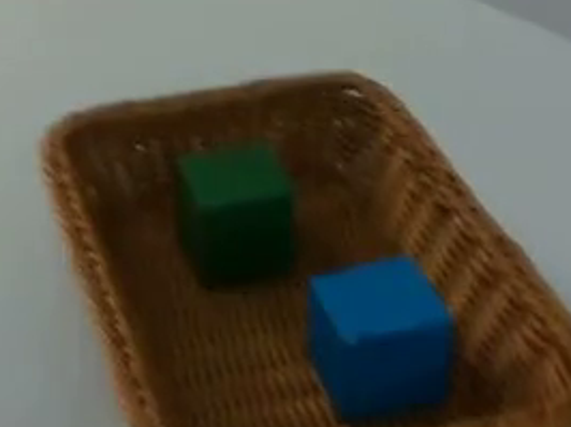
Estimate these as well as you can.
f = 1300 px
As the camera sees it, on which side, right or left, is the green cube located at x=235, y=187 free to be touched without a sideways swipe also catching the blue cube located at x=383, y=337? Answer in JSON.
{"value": "left"}
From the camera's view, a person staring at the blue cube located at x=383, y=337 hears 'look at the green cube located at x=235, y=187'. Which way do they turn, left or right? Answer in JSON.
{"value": "left"}
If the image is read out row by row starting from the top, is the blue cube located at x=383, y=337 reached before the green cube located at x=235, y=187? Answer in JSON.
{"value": "no"}
